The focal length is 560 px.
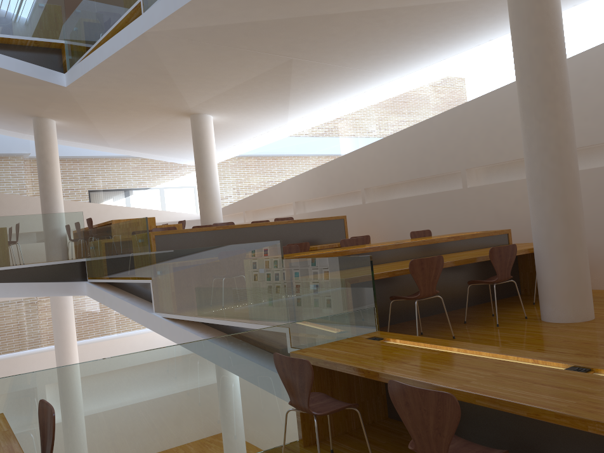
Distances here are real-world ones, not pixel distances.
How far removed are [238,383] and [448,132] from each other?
18.6ft

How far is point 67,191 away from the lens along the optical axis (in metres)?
13.5

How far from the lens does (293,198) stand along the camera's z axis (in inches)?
454

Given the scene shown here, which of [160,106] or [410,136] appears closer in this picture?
[410,136]

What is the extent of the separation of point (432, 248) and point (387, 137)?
355 centimetres

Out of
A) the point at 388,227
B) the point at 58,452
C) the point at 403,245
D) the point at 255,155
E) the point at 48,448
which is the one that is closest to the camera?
the point at 48,448

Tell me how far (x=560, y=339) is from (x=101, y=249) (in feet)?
21.7

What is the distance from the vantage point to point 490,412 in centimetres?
323

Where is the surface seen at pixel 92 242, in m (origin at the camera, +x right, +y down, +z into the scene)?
(-3.30, 0.24, 8.83)

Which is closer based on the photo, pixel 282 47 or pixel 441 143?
pixel 282 47

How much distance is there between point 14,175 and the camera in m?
12.9

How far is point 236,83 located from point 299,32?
7.32 ft

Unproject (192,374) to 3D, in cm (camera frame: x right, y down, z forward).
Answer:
(-66, 89, 337)

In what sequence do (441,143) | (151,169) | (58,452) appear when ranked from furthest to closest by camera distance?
1. (151,169)
2. (441,143)
3. (58,452)

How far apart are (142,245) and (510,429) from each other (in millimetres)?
5345

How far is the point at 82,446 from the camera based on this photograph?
3050 millimetres

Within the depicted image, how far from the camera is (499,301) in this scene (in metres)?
6.29

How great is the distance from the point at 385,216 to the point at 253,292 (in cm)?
445

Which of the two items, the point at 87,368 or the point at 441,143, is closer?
the point at 87,368

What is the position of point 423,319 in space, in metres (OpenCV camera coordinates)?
(1.22, 0.93, 5.65)

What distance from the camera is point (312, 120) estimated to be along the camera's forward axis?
11.0 meters

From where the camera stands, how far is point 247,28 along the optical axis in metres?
6.64

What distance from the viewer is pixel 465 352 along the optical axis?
320cm
